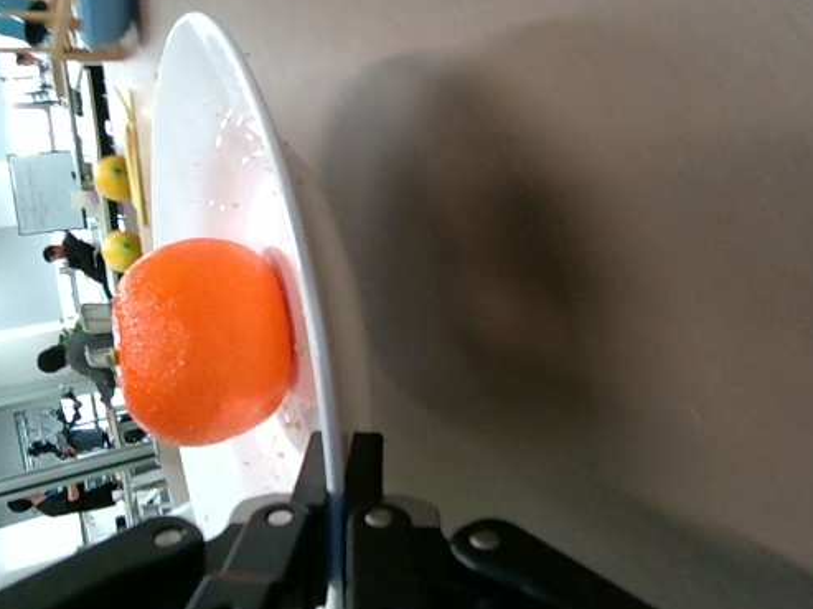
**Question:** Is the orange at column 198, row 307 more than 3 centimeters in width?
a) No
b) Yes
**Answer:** b)

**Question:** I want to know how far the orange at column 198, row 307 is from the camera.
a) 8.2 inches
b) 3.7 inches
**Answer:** a)

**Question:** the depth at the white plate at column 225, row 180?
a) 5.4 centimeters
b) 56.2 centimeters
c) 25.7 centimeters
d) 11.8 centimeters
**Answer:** c)

